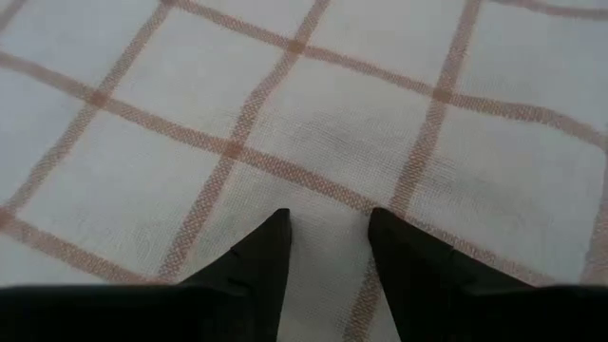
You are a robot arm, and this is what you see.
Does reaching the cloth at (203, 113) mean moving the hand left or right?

Left

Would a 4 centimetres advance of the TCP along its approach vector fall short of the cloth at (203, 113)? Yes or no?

No

